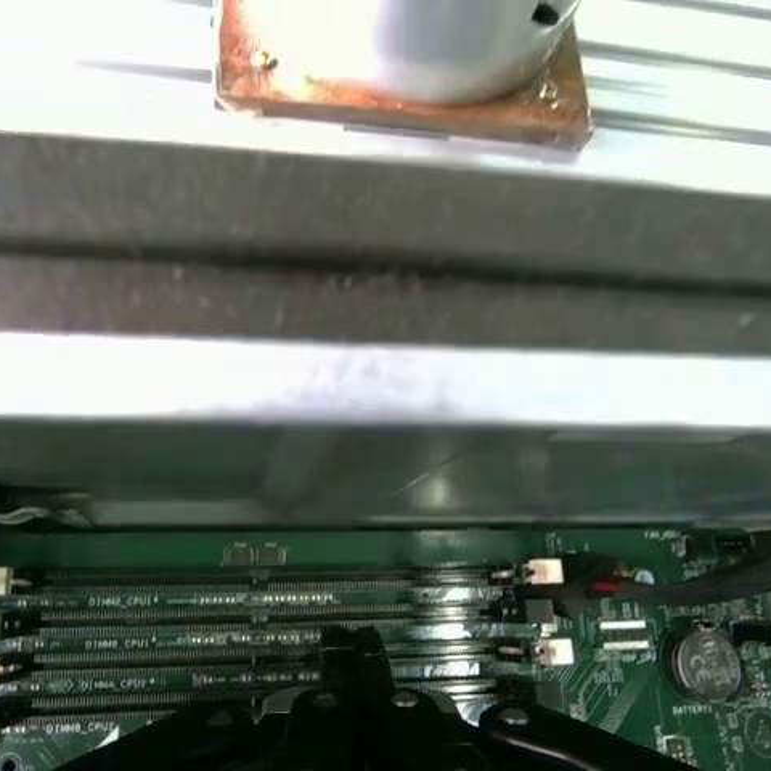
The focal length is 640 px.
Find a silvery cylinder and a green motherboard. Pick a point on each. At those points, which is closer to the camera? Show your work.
Silvery cylinder: pixel (448, 52), depth: about 23.4 cm
Green motherboard: pixel (2, 651), depth: about 15.5 cm
Compare the depths: 15.5 < 23.4
Answer: green motherboard
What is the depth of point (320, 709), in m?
0.103
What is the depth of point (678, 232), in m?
0.045
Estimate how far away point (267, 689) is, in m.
0.167
